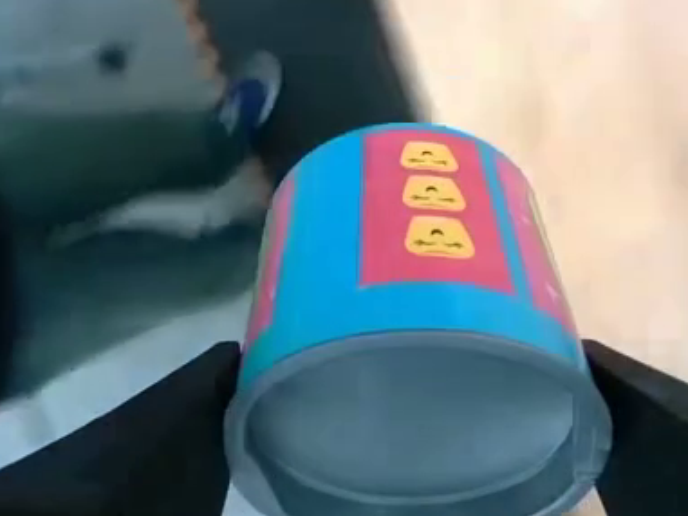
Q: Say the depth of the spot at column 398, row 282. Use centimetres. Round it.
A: Maybe 8 centimetres.
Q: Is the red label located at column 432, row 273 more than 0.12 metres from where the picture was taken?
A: no
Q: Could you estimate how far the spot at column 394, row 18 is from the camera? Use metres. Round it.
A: That's 0.32 metres.
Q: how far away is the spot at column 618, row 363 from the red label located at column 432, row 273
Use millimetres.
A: That's roughly 37 millimetres.
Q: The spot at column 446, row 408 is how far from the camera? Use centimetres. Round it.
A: Depth: 10 centimetres.
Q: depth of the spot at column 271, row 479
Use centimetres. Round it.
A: 10 centimetres or so.
